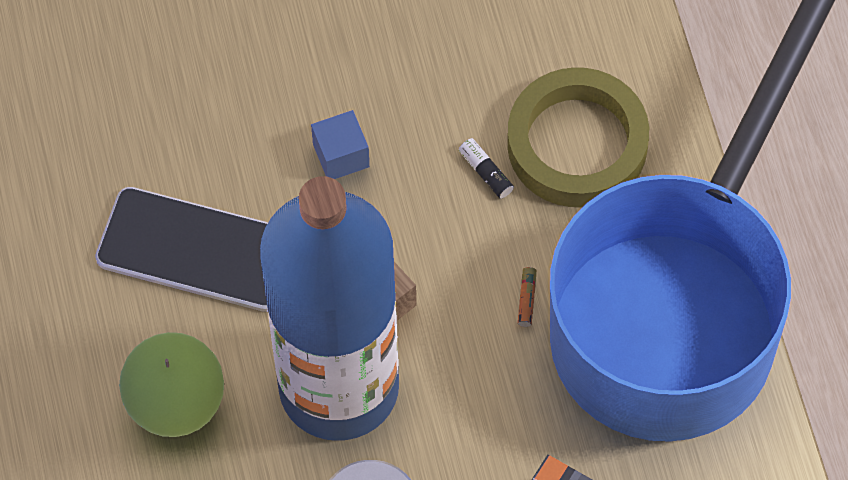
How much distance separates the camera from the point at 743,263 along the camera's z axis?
228.3 centimetres

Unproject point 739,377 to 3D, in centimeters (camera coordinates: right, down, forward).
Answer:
(21.9, 9.6, 215.9)

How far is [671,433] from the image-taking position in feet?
7.30

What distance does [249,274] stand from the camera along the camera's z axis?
90.17 inches

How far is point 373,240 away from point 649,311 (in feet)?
1.06

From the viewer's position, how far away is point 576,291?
2287mm

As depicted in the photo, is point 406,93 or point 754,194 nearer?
point 406,93

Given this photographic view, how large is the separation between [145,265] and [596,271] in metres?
0.33

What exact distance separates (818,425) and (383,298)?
40.83 inches

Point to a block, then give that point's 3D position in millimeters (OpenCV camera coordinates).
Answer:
(340, 145), at (-62, -70, 2307)

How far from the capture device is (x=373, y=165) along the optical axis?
2337 mm

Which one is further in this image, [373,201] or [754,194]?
[754,194]

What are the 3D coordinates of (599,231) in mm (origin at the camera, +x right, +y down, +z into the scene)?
(128, -6, 2266)

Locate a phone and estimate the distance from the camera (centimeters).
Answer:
[185,247], 230.0 centimeters

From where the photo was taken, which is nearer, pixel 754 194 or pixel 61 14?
pixel 61 14

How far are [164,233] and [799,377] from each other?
3.033ft

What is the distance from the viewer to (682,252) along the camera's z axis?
2.30 metres

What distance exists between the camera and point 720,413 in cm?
221.2

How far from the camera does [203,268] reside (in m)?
2.29
